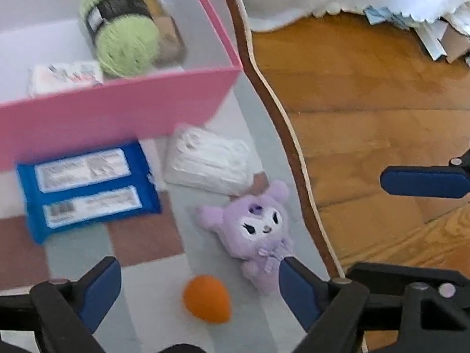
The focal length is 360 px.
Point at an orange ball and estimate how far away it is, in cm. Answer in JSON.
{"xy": [207, 296], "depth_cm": 30.6}
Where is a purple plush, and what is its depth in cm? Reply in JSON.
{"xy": [257, 229], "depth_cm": 33.9}
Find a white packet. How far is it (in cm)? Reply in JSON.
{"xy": [66, 74], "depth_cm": 36.1}
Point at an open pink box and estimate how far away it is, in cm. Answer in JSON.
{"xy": [78, 123], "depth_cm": 30.1}
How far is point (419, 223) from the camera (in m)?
0.468
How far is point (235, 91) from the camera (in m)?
0.451
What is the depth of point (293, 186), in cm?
41.7
